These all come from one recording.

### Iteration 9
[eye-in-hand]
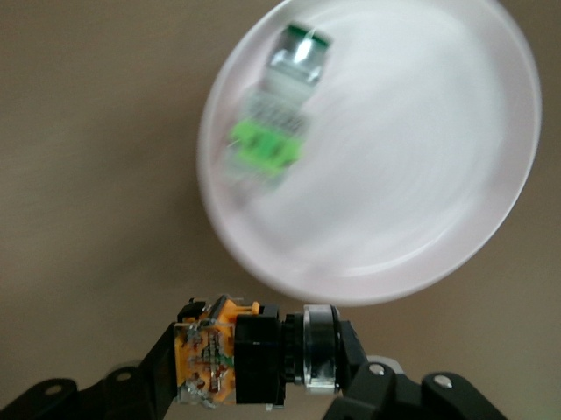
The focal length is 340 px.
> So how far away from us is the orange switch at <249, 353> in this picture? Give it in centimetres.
12.7 cm
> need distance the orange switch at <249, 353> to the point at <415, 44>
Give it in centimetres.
17.3 cm
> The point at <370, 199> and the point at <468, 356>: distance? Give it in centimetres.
17.7 cm
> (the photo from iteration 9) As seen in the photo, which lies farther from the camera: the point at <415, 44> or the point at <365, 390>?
The point at <415, 44>
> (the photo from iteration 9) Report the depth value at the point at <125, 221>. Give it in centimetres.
21.2 cm

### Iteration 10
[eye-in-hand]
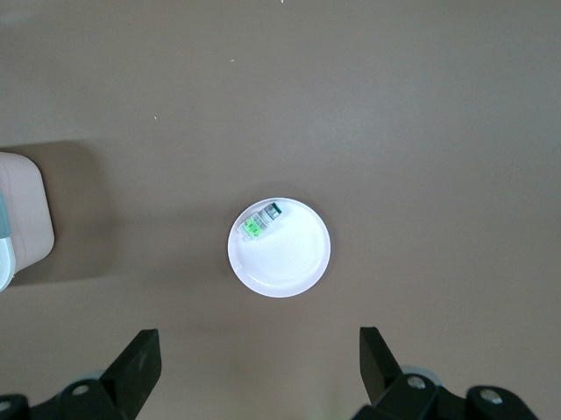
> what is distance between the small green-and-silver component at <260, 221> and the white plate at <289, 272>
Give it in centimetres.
11.5 cm
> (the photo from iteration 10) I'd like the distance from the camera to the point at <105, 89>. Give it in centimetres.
59.1 cm
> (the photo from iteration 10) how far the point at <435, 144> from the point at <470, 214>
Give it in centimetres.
14.5 cm
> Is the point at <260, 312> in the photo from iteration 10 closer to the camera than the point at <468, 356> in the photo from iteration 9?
No
